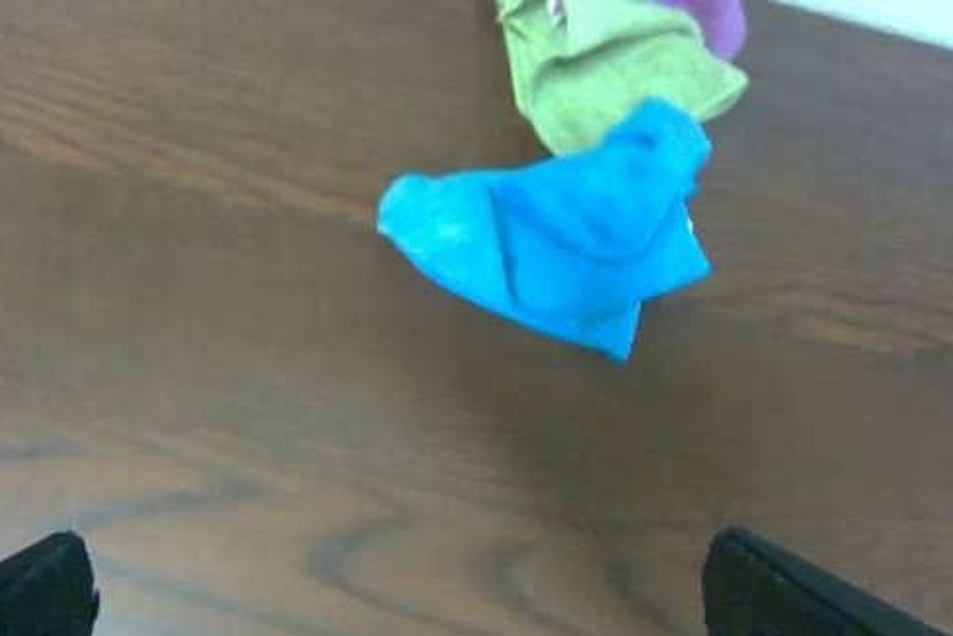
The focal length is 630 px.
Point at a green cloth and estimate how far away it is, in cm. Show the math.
Position in the image: (624, 55)
Endpoints: (514, 81), (703, 42)
Size in the image = √((703 − 514)² + (81 − 42)²) = 193 px
Actual size ≈ 13.4 cm
Distance = focal length × actual size ÷ size in the image = 630 × 13.4 ÷ 193 = 43.7 cm
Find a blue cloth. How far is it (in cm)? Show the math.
Position in the image: (556, 240)
Endpoints: (537, 164), (593, 346)
Size in the image = √((593 − 537)² + (346 − 164)²) = 190 px
Actual size ≈ 13.2 cm
Distance = focal length × actual size ÷ size in the image = 630 × 13.2 ÷ 190 = 43.8 cm
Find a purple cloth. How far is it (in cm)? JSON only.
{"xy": [725, 28], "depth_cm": 48.3}
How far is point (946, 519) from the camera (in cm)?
40.9
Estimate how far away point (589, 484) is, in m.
0.382
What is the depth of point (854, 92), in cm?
55.0
